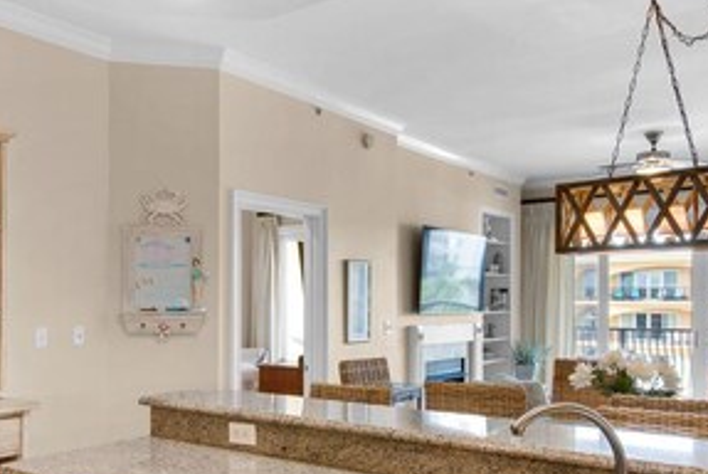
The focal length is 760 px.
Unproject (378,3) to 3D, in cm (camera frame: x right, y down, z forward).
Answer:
(10, -111, 376)

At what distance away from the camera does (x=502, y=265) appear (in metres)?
8.41

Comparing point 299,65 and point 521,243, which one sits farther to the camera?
point 521,243

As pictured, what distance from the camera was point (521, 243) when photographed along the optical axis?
28.9 ft

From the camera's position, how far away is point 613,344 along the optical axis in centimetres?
845

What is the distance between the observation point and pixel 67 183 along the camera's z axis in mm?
3875

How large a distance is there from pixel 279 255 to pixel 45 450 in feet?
15.1

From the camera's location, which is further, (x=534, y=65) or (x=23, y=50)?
(x=534, y=65)

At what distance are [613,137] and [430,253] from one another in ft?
5.94

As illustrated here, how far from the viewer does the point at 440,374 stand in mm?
6953

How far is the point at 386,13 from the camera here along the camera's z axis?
388 centimetres

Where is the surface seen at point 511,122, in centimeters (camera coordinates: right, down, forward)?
(121, -88, 614)

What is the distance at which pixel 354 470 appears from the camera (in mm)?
2147

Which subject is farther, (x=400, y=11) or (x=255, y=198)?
(x=255, y=198)

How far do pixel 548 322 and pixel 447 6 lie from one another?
18.0 feet

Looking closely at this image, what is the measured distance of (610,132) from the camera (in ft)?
21.2

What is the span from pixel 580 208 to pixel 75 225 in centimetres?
251

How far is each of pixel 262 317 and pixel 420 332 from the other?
7.32ft

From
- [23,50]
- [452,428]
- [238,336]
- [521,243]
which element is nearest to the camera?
[452,428]

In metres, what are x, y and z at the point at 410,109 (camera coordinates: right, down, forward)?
(0.40, -0.92, 5.73)

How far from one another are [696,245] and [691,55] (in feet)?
5.64

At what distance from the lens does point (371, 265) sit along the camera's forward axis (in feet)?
18.9

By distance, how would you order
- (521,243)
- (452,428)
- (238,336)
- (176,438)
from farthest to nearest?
(521,243) → (238,336) → (176,438) → (452,428)
